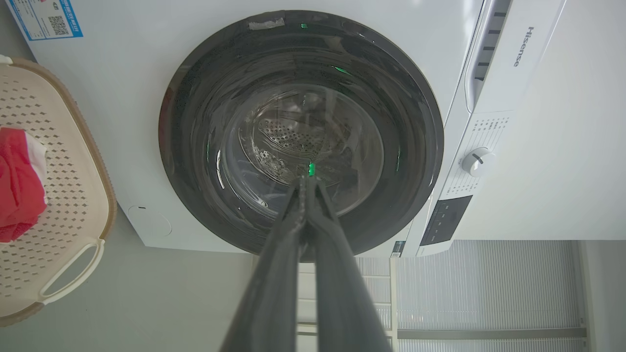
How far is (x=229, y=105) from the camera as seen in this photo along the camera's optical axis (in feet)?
1.326

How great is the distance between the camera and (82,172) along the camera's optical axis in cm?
39.9

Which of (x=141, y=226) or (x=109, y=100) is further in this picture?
(x=141, y=226)

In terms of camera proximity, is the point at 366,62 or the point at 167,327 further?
the point at 167,327

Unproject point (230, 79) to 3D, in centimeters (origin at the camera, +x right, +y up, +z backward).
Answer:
(-12.5, 13.8, -37.0)

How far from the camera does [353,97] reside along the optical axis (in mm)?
390

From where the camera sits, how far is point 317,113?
1.468 ft

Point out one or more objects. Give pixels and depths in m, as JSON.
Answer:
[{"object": "round door", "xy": [301, 132], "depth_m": 0.479}]

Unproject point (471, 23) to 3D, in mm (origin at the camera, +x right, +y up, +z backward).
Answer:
(232, 210, -334)

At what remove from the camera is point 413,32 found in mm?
342

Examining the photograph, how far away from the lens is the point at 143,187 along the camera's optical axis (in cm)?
54.3

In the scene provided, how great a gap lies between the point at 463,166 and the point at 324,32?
373mm

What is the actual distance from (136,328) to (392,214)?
796 mm

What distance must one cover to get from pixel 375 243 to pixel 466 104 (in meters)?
0.319

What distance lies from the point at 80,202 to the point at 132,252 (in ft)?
1.017

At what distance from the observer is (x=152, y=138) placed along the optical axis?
0.464 metres

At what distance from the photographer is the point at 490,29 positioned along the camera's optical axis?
1.112ft

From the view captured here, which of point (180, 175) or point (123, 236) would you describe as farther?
point (123, 236)
